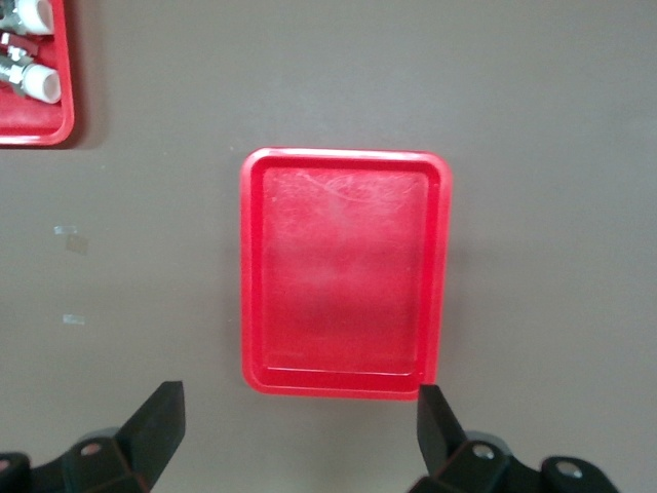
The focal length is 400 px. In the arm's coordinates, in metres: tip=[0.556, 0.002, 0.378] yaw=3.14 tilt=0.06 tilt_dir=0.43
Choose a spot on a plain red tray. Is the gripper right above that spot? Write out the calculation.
Plain red tray: at (345, 226)
Going straight down, the gripper lands at: (334, 253)
Offset right in the picture ~ 0.014 m
Offset up in the picture ~ 0.036 m
Picture right, in the arm's axes = (cos(yaw), sin(yaw)) = (cos(3.14), sin(3.14)) = (-1.000, 0.002)
Picture up, in the arm's axes = (-sin(yaw), cos(yaw)) = (-0.002, -1.000)
Move = offset right * picture right + offset up * picture up = 0.014 * (-1.000, 0.002) + 0.036 * (-0.002, -1.000) = (-0.014, -0.036) m
Target = tip + move = (0.556, 0.002) + (-0.014, -0.036) = (0.542, -0.034) m
Length of the move = sqrt((-0.014)**2 + (-0.036)**2) = 0.039 m
Lined up (within 0.02 m)? 0.039 >= 0.02, so no
